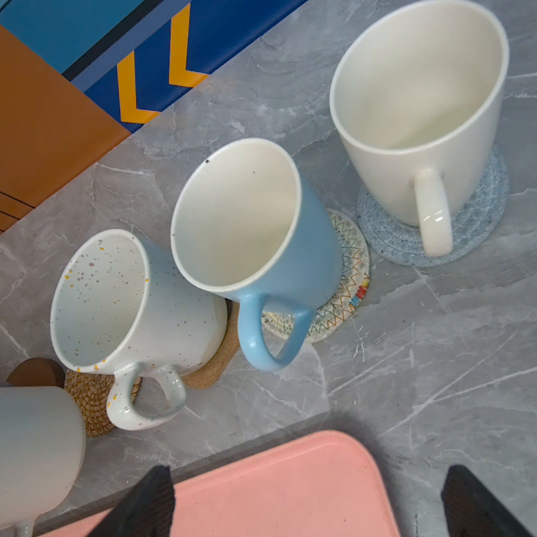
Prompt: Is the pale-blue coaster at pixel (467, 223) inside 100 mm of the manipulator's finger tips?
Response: no

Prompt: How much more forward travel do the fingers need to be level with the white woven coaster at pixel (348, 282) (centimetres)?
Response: Looks like 17.0 cm.

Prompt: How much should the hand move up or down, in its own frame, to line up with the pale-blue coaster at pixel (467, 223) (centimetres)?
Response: The up/down offset of the pale-blue coaster at pixel (467, 223) from the tool axis, in the tool frame, is 2.1 cm up.

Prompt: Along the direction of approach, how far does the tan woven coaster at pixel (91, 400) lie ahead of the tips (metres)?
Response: Approximately 0.193 m.

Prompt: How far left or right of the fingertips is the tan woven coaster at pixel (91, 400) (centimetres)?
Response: Just about 21.6 cm left.

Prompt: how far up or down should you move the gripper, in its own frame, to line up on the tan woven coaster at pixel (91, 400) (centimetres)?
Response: The up/down offset of the tan woven coaster at pixel (91, 400) from the tool axis, in the tool frame, is 15.4 cm down.

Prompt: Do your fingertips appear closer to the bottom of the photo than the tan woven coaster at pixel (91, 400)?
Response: Yes.

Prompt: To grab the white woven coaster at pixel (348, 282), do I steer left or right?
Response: From what I can see, right.

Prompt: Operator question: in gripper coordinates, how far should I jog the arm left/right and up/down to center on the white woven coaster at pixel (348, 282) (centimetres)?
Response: It's 2.9 cm right and 2.3 cm down in the gripper's frame.

